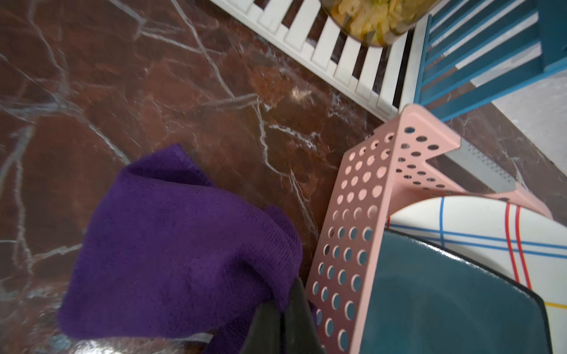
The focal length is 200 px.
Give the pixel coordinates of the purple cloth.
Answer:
(183, 255)

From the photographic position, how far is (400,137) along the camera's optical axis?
142 millimetres

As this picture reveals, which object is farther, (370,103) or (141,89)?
(370,103)

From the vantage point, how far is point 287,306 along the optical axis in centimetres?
7.5

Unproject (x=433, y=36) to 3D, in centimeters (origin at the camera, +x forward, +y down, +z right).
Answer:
(28.1, -18.6, 21.5)

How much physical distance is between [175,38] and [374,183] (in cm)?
20.9

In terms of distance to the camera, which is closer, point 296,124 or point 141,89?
point 141,89

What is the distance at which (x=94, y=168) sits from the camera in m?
0.145

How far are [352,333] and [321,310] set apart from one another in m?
0.037

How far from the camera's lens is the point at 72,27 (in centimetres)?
15.6

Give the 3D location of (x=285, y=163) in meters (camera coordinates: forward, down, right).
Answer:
(0.196, -0.012, 0.003)

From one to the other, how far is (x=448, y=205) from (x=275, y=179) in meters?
0.178

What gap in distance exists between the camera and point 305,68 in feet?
0.744

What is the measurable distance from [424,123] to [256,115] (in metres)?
0.143

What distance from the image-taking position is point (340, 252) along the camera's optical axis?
0.148 m

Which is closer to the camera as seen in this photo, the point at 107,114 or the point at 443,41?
the point at 107,114

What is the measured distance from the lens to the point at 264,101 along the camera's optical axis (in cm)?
20.1

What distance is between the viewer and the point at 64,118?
0.144m
